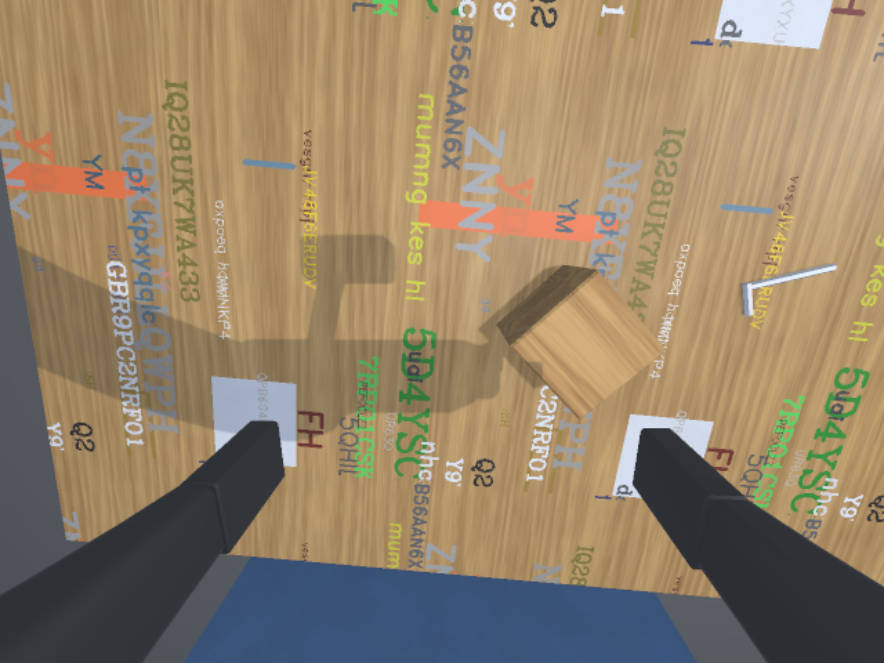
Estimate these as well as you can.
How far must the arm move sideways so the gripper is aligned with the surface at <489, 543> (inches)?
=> 1 in right
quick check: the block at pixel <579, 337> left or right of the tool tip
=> Right
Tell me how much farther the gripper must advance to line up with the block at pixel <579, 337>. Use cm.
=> 8 cm
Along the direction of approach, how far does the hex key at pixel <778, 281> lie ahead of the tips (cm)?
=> 13 cm
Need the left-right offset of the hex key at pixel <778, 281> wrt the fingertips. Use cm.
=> 19 cm right
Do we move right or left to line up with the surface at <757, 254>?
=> Right
